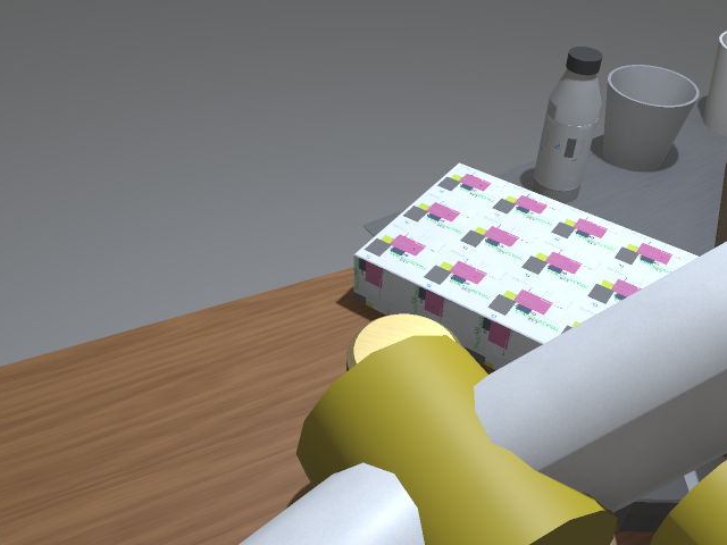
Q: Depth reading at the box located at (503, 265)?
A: Approximately 0.575 meters.
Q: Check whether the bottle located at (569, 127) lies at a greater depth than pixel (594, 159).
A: no
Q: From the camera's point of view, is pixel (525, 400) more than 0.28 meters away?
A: no
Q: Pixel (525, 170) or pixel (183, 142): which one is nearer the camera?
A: That would be pixel (525, 170).
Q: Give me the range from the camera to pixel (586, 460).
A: I'd estimate 0.209 meters.
